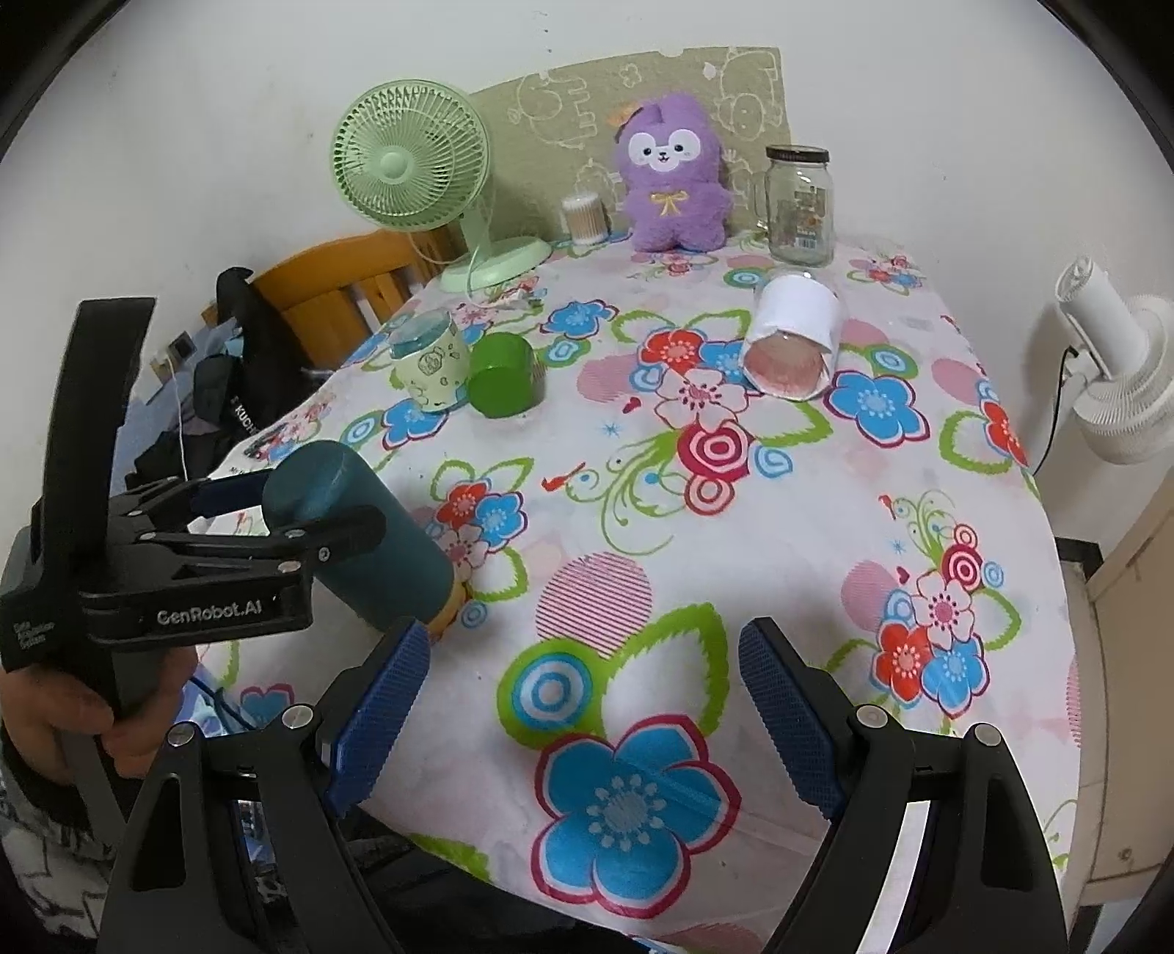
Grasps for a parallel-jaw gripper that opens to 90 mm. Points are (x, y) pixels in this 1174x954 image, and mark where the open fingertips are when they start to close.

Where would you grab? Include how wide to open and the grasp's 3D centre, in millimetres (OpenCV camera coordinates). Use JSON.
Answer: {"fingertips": [[741, 324], [852, 346]], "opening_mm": 83, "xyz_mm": [148, -117, 274]}

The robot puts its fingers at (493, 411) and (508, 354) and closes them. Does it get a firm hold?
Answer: Yes

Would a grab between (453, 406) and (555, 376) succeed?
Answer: Yes

